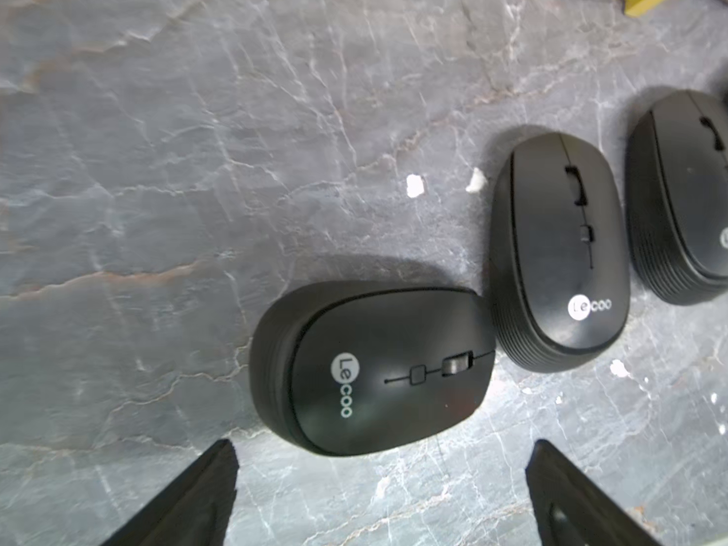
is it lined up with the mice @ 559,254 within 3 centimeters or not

no

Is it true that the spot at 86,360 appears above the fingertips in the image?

yes

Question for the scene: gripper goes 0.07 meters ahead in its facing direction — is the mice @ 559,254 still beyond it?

no

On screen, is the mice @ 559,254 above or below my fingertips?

above

